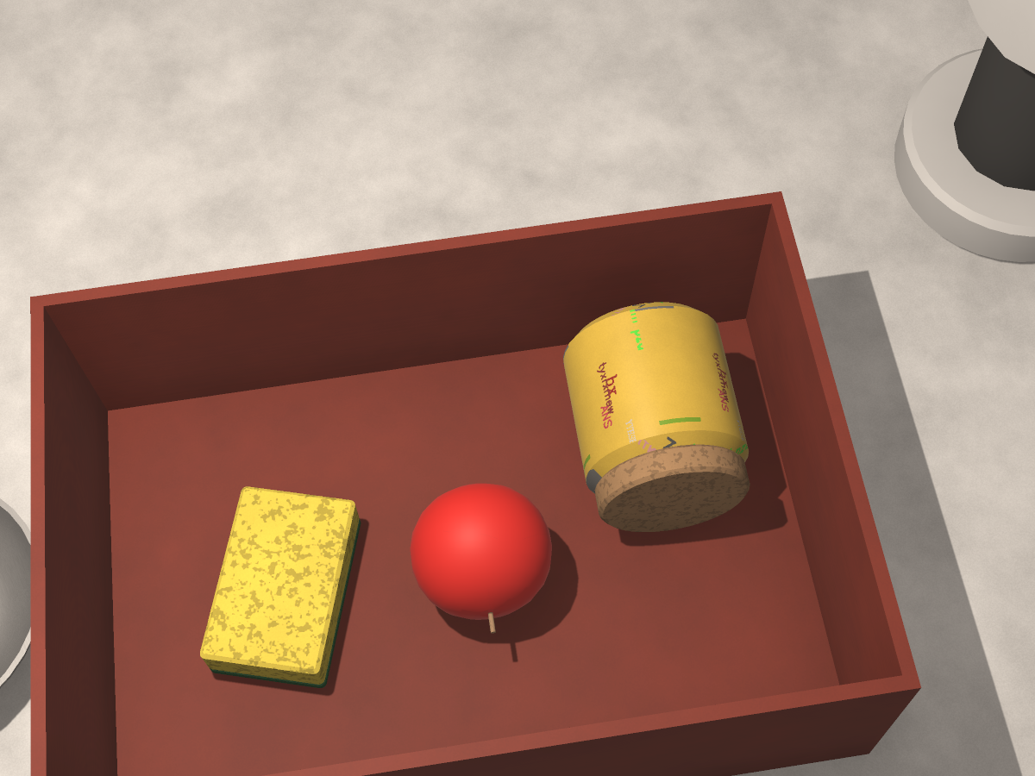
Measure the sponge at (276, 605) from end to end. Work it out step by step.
Actual size ≈ 9.7 cm
Endpoints: (261, 679), (300, 493)
Apparent size = √((300 - 261)² + (679 - 493)²) = 190 px
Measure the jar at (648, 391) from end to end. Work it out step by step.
Actual size ≈ 12.1 cm
Endpoints: (628, 306), (682, 527)
Apparent size = √((682 - 628)² + (527 - 306)²) = 228 px
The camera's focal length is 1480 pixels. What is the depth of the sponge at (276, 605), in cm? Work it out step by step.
Depth = focal length × actual size / apparent size = 1480 × 9.7 / 190 = 75.6 cm
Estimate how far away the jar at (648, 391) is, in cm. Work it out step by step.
Depth = focal length × actual size / apparent size = 1480 × 12.1 / 228 = 78.5 cm
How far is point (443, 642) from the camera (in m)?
0.77
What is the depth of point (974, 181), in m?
0.85
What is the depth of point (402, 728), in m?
0.75
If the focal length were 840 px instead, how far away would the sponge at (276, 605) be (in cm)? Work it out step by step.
Depth = focal length × actual size / apparent size = 840 × 9.7 / 190 = 42.9 cm
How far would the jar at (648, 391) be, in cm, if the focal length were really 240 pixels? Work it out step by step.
Depth = focal length × actual size / apparent size = 240 × 12.1 / 228 = 12.7 cm
